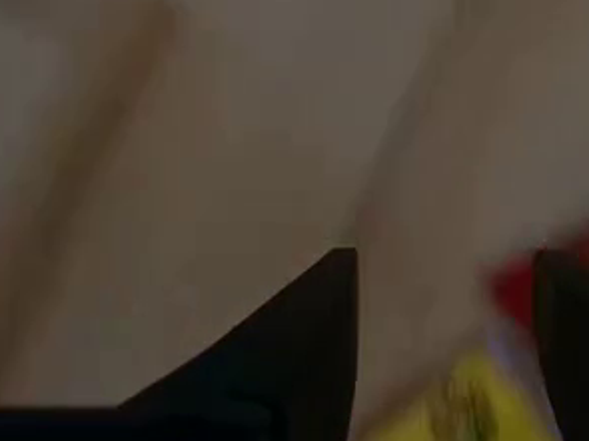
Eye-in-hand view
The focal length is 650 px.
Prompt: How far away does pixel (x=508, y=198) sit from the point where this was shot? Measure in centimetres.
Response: 20.5

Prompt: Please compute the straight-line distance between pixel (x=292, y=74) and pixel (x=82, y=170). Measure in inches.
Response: 2.6

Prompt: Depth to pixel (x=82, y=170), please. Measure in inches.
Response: 7.6

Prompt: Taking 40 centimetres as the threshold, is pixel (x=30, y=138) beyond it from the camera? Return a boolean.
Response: false

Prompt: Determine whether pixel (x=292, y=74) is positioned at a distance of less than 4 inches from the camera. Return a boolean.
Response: false

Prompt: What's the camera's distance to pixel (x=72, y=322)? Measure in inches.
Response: 7.7

